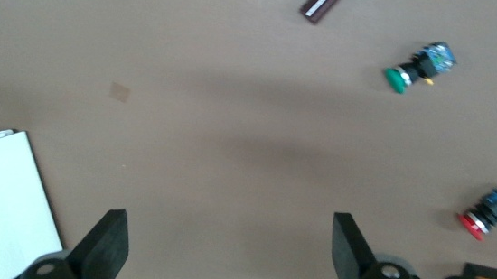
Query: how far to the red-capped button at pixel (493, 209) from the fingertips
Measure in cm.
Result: 44.3 centimeters
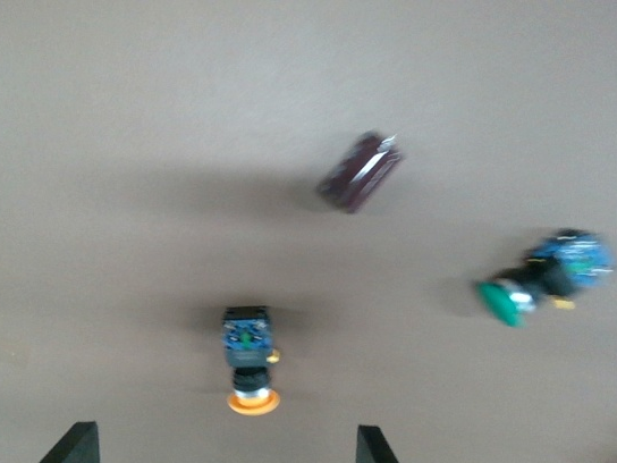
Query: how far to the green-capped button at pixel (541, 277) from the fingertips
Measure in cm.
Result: 25.7 centimeters
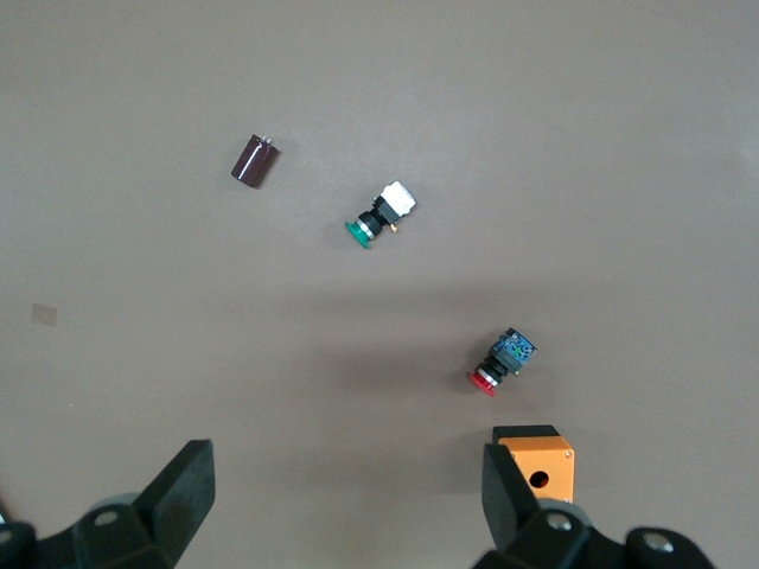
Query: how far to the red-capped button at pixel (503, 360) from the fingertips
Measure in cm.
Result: 39.1 centimeters
